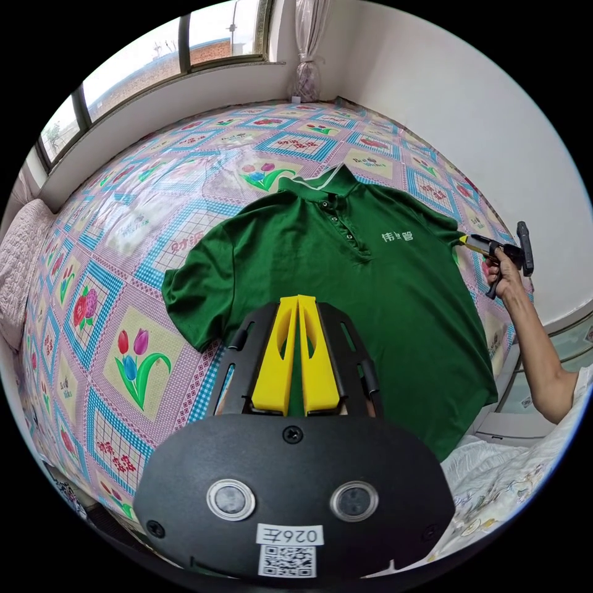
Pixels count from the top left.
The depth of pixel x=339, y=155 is 522 mm.
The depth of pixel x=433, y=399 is 267 mm.
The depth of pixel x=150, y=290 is 301 mm.
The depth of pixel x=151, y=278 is 311 mm.
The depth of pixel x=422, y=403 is 263 mm.
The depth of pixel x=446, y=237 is 399 mm.
